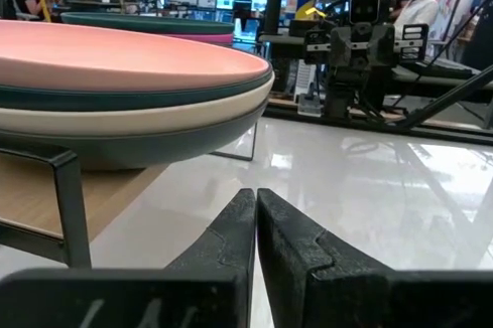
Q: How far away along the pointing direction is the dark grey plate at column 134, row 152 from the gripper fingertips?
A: 0.031 meters
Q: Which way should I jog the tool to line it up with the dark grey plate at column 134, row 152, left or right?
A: left
